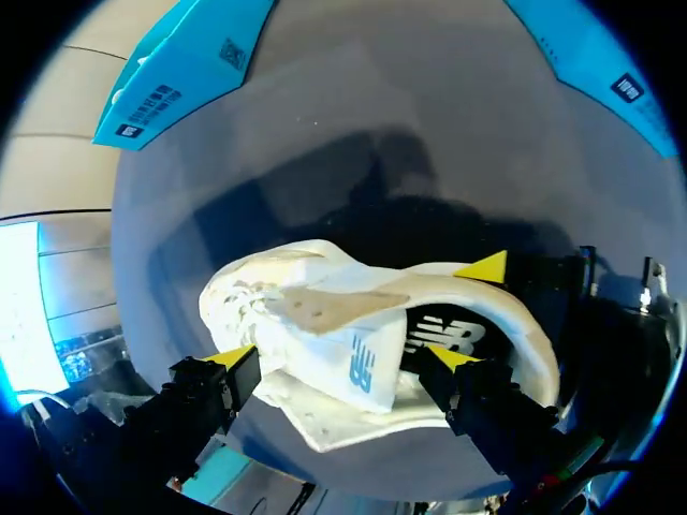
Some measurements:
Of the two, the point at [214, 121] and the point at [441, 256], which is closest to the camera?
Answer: The point at [441, 256]
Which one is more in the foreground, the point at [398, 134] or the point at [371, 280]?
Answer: The point at [371, 280]
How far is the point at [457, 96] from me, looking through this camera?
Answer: 0.150 m
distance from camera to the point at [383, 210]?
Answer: 0.186 m
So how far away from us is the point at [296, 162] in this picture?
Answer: 0.204 m
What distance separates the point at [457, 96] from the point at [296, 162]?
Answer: 0.173 m
